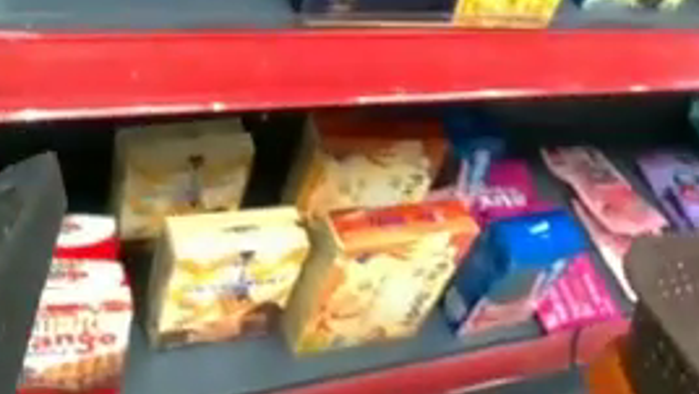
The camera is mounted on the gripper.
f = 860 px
For this image, is point (139, 390) less than 0.44 meters away from the camera? (yes/no)
No
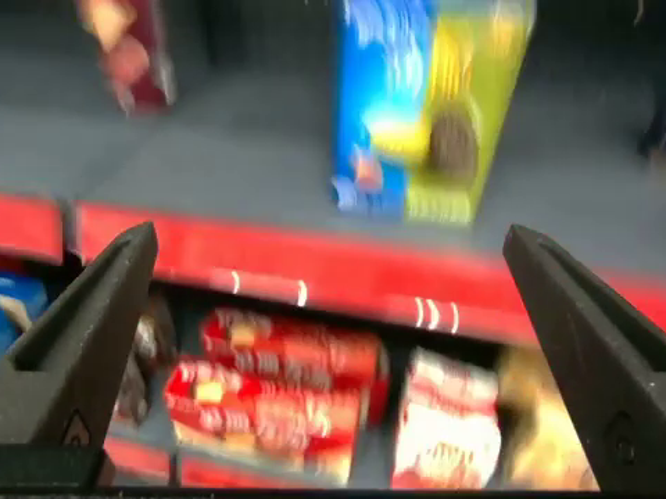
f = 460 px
For this image, is point (46, 463) less than 0.03 meters away from the camera? (yes/no)
No
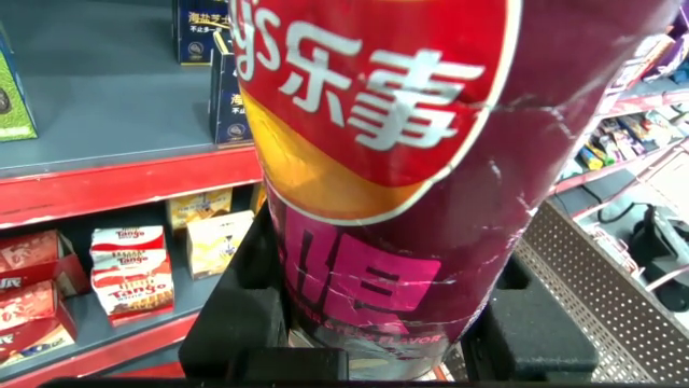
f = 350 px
For this image, is point (658, 237) less than 0.7 meters away from the camera? (yes/no)
No
